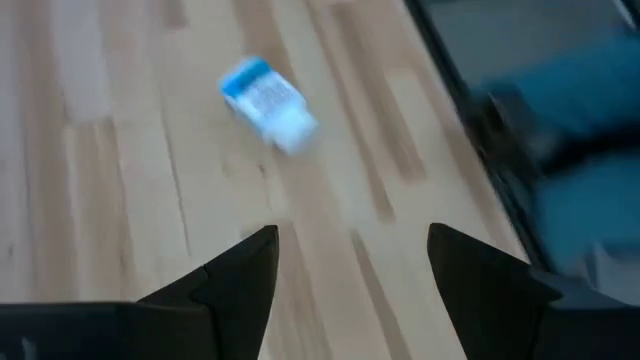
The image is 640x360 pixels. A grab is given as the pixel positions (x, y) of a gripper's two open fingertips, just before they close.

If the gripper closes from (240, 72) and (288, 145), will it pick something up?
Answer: No

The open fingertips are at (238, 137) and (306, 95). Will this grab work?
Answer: Yes

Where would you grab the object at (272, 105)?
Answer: [[232, 140], [306, 87]]

